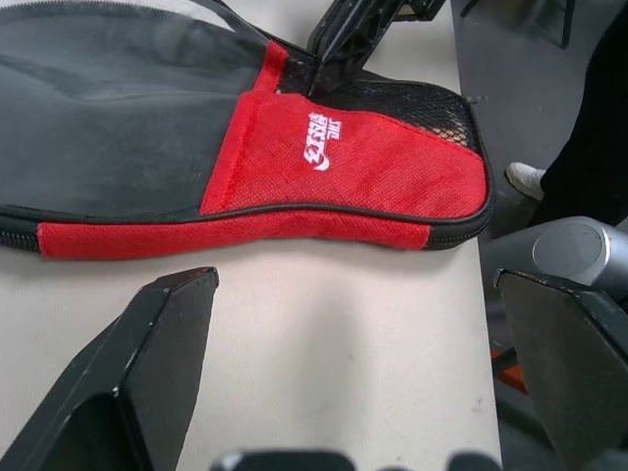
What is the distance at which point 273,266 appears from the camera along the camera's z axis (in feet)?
0.589

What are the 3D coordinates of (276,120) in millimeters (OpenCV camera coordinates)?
(-17, -52, 196)

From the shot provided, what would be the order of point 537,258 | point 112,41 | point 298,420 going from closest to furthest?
1. point 298,420
2. point 112,41
3. point 537,258

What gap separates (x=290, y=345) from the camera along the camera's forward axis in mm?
161

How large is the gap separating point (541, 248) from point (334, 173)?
271mm

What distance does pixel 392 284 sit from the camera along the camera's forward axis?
0.185 m

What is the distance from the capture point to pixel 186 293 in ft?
0.270

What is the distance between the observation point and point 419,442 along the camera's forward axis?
0.152 metres

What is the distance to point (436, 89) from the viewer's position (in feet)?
0.785

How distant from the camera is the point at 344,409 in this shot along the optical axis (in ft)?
0.498

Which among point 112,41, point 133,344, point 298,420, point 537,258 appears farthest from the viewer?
point 537,258

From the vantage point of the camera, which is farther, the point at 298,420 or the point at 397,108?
the point at 397,108

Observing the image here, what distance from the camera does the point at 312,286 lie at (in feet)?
0.577

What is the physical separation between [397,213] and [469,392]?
0.077m

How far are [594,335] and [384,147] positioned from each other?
0.143 meters

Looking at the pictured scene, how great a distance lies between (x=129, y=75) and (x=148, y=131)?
4.4cm

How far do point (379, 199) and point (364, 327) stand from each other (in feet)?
0.174

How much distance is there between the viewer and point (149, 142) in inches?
7.02

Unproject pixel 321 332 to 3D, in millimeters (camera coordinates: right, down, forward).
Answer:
(3, 38, 165)

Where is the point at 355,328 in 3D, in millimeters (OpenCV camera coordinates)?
(17, 37, 169)

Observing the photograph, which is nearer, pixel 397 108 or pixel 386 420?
pixel 386 420

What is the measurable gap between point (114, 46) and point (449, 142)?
17.1cm

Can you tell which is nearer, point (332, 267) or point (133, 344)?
point (133, 344)
